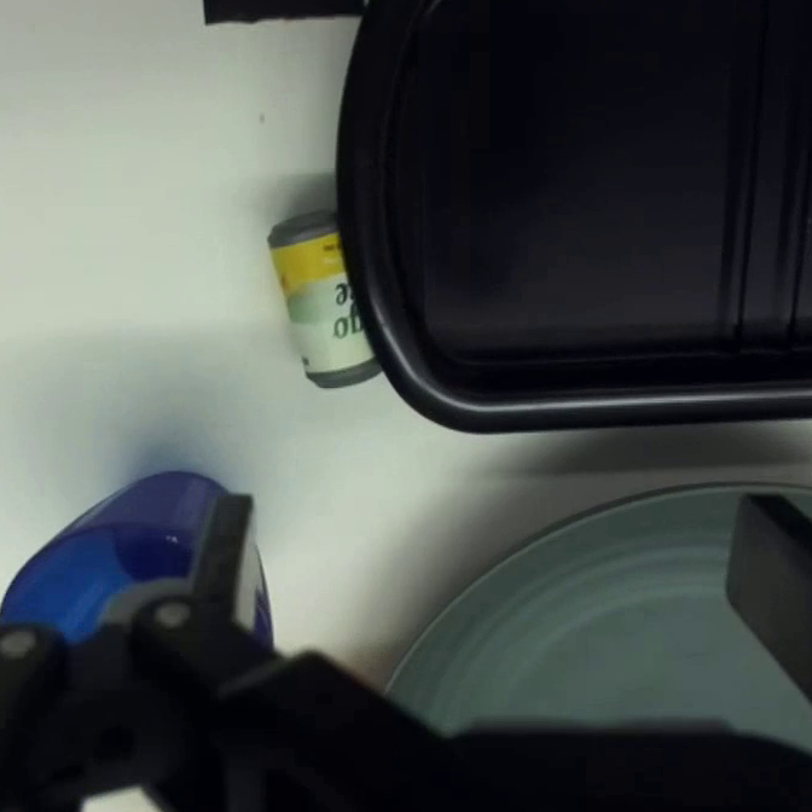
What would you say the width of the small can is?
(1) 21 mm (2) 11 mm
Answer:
1
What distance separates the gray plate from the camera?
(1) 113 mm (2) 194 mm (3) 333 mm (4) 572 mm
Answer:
3
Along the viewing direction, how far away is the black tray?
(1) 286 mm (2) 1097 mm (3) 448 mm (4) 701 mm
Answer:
1
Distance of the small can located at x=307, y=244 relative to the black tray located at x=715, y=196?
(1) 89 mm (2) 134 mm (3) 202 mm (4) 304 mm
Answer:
2
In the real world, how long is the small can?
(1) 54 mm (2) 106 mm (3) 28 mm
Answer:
1
